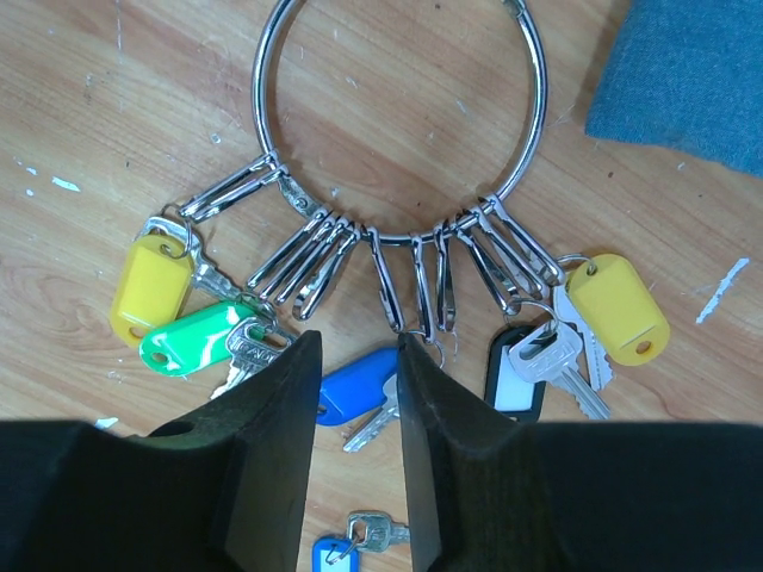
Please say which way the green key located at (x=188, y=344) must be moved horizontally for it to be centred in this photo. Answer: Right
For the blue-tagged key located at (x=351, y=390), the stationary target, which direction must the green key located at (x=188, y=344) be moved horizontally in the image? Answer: Right
